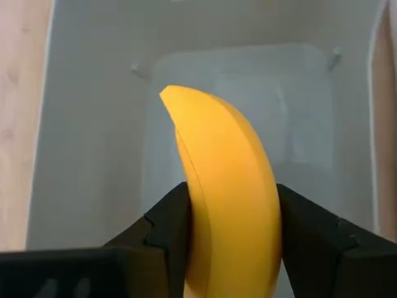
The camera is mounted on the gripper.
| depth at the spot at (x=257, y=64) | 17 cm |
| measured distance the translucent grey tupperware at (x=94, y=124) to the curved yellow banana at (x=222, y=173) | 9 cm |
| the curved yellow banana at (x=222, y=173) z distance from camera | 9 cm |
| the spot at (x=160, y=170) vs the spot at (x=352, y=212) farther | the spot at (x=160, y=170) |
